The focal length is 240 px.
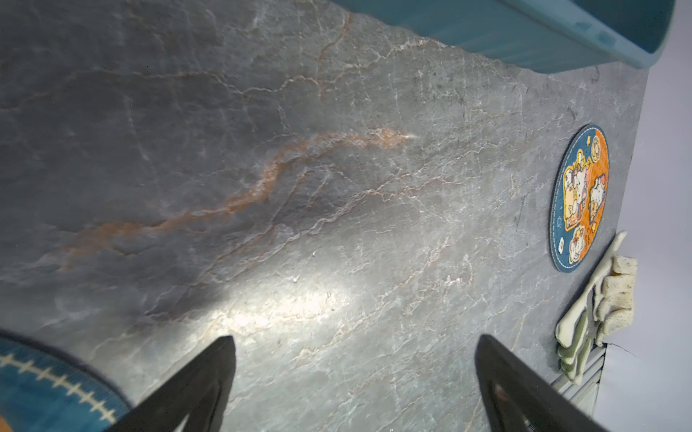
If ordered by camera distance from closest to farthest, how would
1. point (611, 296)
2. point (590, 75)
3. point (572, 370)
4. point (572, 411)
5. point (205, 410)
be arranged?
point (572, 411) → point (205, 410) → point (590, 75) → point (572, 370) → point (611, 296)

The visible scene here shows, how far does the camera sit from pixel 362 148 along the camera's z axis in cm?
14.1

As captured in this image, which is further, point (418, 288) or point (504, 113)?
point (504, 113)

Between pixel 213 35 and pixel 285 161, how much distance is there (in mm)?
54

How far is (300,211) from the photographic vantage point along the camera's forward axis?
0.128 meters

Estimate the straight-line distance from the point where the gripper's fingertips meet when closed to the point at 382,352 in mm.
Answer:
92

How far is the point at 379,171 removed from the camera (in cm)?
14.9

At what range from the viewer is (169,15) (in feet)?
0.299

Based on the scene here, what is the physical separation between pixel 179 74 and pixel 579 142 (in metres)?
0.387

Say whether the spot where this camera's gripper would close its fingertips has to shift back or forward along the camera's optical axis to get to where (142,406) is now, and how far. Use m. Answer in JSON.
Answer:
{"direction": "back", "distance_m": 0.033}

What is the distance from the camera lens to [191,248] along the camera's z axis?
10.6 cm

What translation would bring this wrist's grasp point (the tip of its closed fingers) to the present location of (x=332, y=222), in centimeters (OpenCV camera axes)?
(-0.8, -4.5, 4.3)

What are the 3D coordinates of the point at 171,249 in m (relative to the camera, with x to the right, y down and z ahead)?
(-0.074, 0.014, 0.102)

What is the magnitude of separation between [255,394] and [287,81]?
15.2 cm

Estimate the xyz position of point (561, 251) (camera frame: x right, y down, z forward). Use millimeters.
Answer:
(264, 45, 298)

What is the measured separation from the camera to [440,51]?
0.160 m

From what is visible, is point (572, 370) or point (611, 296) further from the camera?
point (611, 296)

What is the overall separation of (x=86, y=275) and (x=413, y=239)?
16.5 cm

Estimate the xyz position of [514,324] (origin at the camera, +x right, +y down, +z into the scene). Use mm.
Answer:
(184, 115, 268)

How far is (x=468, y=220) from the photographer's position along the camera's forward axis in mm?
200

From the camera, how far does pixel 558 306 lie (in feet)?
1.081

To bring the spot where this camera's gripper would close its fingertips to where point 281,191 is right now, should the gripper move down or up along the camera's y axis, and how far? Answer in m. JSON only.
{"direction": "up", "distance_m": 0.061}

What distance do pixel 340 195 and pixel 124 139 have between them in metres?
0.094

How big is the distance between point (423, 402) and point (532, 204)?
0.206 metres

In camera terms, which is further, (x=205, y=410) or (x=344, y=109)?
(x=344, y=109)

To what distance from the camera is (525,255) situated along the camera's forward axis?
257mm

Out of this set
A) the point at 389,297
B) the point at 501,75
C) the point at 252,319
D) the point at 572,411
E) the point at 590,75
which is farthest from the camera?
the point at 590,75
